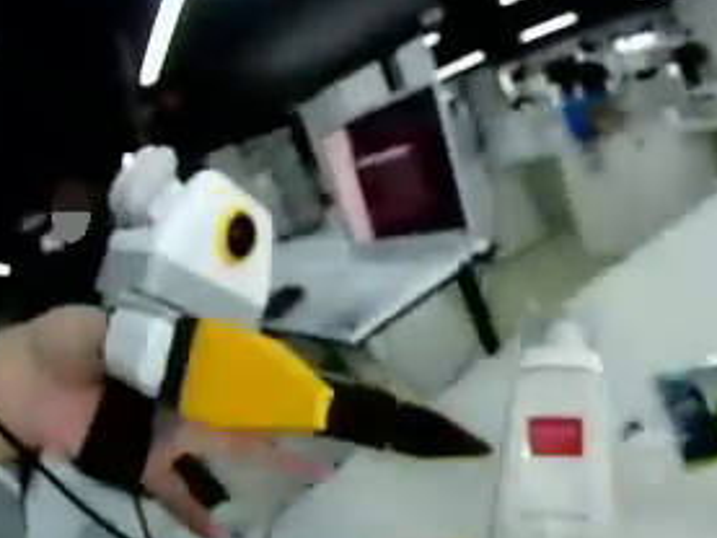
Depth to the surface at [700, 495], please. (in mm)
Answer: 315 mm
Let me know the depth of the surface at [707, 399]. (in mm)
Answer: 405 mm
Between the surface at [508, 177] and the surface at [117, 249], which is at greater depth?
Answer: The surface at [508, 177]
is the surface at [97, 358] closer than 400 mm to the camera
Answer: Yes
Tell me the distance from the viewpoint to the surface at [355, 278]. (in mm)
Answer: 880 mm
